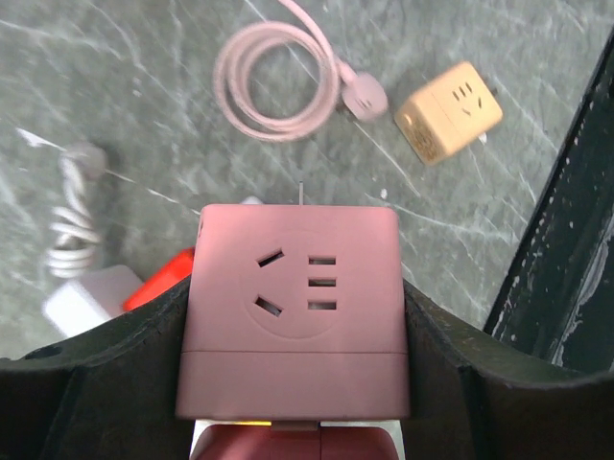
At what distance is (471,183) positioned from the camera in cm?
37.0

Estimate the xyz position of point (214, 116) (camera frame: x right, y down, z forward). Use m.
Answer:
(-0.079, -0.097, 0.357)

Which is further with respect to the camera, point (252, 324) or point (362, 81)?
point (362, 81)

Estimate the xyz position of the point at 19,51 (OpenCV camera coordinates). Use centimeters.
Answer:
(-23.7, -14.8, 34.8)

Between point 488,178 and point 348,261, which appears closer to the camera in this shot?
point 348,261

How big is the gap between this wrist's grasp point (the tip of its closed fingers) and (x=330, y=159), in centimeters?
22.8

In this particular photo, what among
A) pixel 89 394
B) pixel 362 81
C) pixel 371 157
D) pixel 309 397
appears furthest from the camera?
pixel 371 157

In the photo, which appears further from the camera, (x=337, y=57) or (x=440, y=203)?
(x=440, y=203)

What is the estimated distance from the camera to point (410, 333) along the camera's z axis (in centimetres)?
10.9

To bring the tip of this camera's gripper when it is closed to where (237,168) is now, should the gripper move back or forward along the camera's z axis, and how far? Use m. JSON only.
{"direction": "forward", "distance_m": 0.207}

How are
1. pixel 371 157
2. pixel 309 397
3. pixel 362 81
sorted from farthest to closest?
pixel 371 157, pixel 362 81, pixel 309 397

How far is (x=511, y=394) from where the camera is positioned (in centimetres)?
5.2

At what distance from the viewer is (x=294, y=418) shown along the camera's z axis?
0.103 metres

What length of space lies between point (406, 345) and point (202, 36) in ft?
1.109

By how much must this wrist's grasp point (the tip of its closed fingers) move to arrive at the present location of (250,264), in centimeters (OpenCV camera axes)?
(-1.5, -0.9, -3.3)

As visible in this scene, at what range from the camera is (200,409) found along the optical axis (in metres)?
0.102

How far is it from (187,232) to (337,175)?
0.136 metres

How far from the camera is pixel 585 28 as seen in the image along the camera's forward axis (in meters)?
0.383

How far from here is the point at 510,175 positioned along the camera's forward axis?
0.373 meters

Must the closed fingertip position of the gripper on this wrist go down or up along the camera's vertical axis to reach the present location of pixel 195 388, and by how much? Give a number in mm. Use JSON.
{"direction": "down", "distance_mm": 21}

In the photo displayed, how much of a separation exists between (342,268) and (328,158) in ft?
0.843

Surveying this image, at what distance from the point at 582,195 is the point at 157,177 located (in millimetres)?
384

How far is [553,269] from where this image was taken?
37.1cm

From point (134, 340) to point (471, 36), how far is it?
39.9cm

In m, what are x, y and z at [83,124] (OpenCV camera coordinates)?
(-0.185, -0.088, 0.349)

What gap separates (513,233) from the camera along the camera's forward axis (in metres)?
0.371

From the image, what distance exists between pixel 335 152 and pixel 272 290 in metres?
0.265
